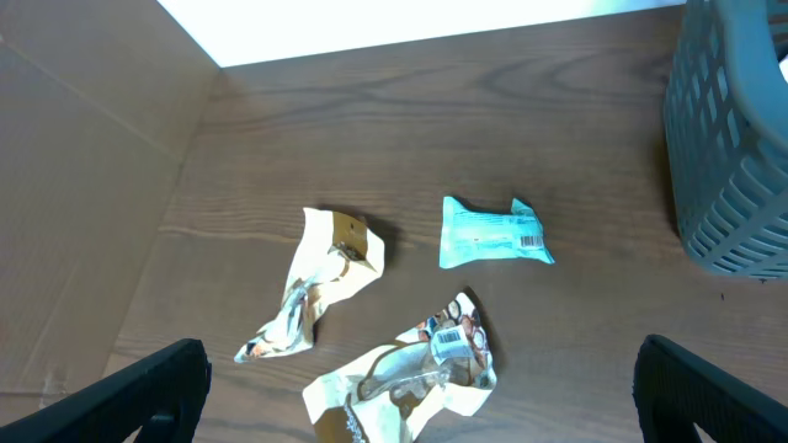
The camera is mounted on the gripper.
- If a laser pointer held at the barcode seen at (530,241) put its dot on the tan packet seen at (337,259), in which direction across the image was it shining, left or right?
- Left.
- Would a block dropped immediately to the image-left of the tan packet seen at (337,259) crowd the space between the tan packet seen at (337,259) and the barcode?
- No.
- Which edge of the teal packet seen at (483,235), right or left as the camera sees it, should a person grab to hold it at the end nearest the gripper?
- Left.
